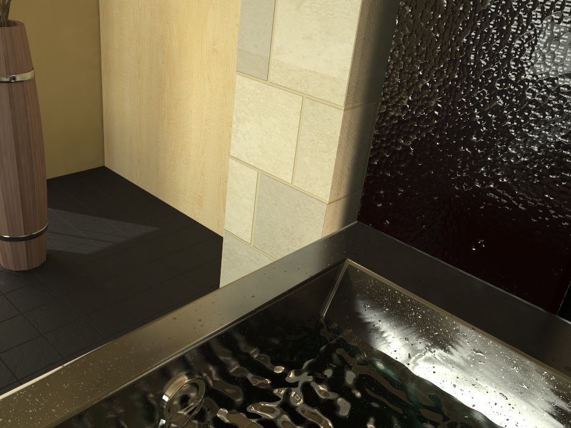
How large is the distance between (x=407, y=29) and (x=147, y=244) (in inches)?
63.4

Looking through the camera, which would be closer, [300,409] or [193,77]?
[300,409]

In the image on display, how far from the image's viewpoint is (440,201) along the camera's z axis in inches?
58.5

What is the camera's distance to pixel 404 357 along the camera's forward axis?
1070 millimetres

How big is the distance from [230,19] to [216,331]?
1.67 m

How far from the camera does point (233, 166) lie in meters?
1.99

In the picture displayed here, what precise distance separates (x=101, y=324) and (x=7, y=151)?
2.37 ft

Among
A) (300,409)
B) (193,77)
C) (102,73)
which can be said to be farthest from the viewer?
(102,73)

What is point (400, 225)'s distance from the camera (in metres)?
1.59

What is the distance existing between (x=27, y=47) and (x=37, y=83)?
907 mm

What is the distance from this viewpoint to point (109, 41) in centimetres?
287

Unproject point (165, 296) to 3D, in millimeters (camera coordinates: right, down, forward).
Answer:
(-488, 334, 2207)

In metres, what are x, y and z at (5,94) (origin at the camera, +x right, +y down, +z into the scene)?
(-0.99, -0.42, 1.90)

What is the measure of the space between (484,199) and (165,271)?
1436mm

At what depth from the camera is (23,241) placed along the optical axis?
2172 millimetres

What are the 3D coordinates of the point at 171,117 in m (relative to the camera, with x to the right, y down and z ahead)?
(-0.57, -0.48, 2.70)

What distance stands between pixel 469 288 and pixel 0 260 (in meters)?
1.92

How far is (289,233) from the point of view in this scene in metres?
1.89

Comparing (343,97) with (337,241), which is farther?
(343,97)

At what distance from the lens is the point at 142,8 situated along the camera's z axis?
8.57 feet

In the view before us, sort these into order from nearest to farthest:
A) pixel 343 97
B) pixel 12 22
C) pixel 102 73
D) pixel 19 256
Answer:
pixel 343 97 < pixel 12 22 < pixel 19 256 < pixel 102 73

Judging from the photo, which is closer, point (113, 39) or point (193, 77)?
point (193, 77)

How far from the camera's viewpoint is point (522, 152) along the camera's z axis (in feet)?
4.28
